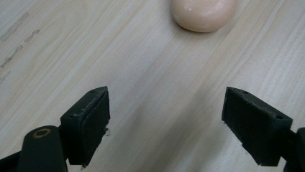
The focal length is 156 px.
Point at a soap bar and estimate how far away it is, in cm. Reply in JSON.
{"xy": [203, 13], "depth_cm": 12.1}
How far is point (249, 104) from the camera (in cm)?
7.5
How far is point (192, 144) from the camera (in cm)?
12.1
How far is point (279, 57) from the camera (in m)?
0.130
